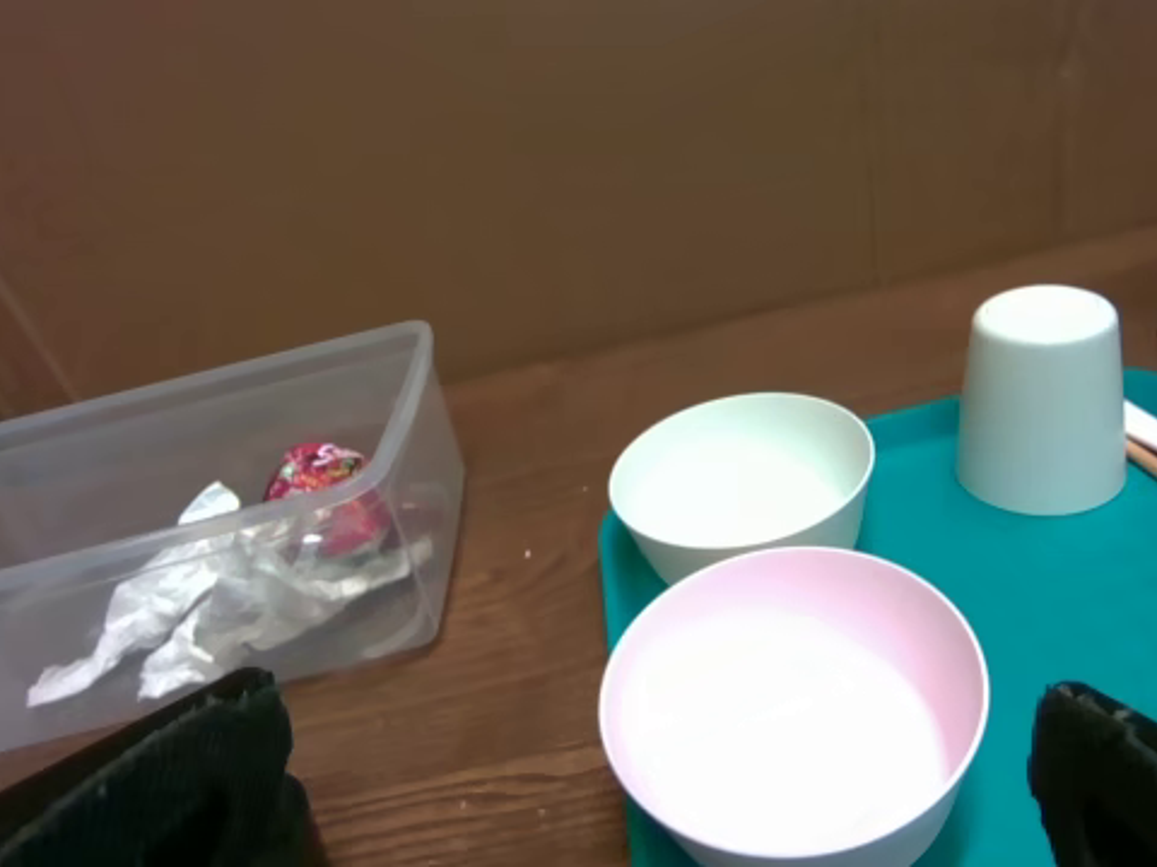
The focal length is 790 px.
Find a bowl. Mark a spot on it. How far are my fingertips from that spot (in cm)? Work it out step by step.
Where the fingertips would meet: pixel (655, 712), depth: about 9.5 cm
Bowl: pixel (796, 675), depth: about 28.5 cm
Forward = object depth - fingertip depth = 28.5 - 9.5 = 19.0 cm
Right of the fingertips: about 4.9 cm
Down from the fingertips: about 5.3 cm
Total distance = sqrt(forward^2 + right^2 + down^2) = sqrt(19.0^2 + 4.9^2 + 5.3^2) = 20.3 cm
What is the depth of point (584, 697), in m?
0.32
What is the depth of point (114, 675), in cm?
34.8
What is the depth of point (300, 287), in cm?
59.0
